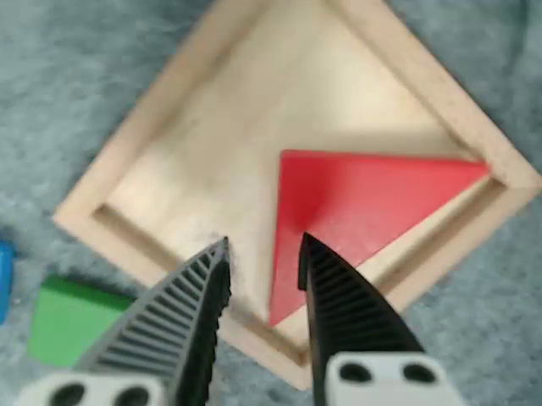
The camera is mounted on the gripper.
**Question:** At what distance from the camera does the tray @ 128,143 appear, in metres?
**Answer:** Roughly 0.134 m.

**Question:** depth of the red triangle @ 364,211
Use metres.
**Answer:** Roughly 0.143 m.

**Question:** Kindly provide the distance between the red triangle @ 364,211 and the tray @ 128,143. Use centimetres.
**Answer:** Roughly 8.9 cm.

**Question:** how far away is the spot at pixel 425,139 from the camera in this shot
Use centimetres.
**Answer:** Roughly 14.1 cm.

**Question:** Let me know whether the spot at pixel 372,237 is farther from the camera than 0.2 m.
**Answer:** No.

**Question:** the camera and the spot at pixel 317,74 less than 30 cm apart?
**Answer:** Yes.

